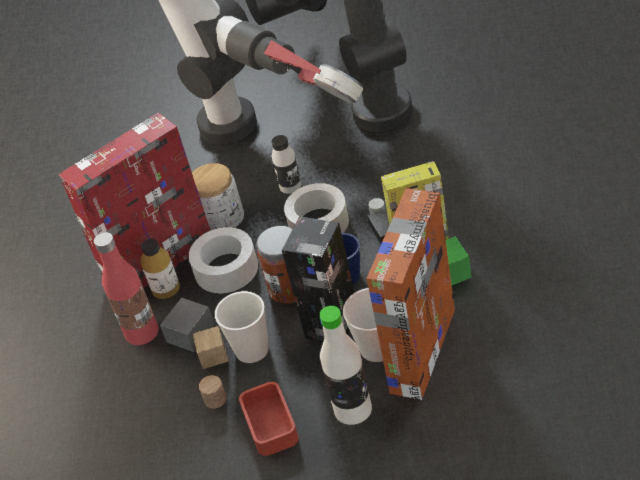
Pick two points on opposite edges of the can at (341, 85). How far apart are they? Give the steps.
Physical span ≈ 7.6 cm
Endpoints: (320, 74), (359, 95)
Apparent span = √((359 − 320)² + (95 − 74)²) = 44 px
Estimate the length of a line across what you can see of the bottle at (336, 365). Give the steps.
Physical span ≈ 6.0 cm
Endpoints: (323, 369), (361, 360)
Apparent span = √((361 − 323)² + (369 − 360)²) = 39 px
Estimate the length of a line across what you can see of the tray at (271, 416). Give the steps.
Physical span ≈ 6.6 cm
Endpoints: (249, 425), (288, 411)
Apparent span = √((288 − 249)² + (425 − 411)²) = 41 px
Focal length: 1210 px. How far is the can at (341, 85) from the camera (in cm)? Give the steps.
Distance = focal length × physical span ÷ apparent span = 1210 × 7.6 ÷ 44 = 209.0 cm
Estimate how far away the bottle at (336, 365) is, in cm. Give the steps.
Distance = focal length × physical span ÷ apparent span = 1210 × 6.0 ÷ 39 = 186.2 cm
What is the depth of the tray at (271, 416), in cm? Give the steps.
Distance = focal length × physical span ÷ apparent span = 1210 × 6.6 ÷ 41 = 194.8 cm
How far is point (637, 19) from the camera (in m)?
2.474
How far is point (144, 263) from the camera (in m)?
2.090
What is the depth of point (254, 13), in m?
2.342
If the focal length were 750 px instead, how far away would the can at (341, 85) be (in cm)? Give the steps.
Distance = focal length × physical span ÷ apparent span = 750 × 7.6 ÷ 44 = 129.5 cm
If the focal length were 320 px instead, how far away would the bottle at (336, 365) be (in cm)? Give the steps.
Distance = focal length × physical span ÷ apparent span = 320 × 6.0 ÷ 39 = 49.2 cm
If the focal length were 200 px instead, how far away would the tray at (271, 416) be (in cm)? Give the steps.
Distance = focal length × physical span ÷ apparent span = 200 × 6.6 ÷ 41 = 32.2 cm
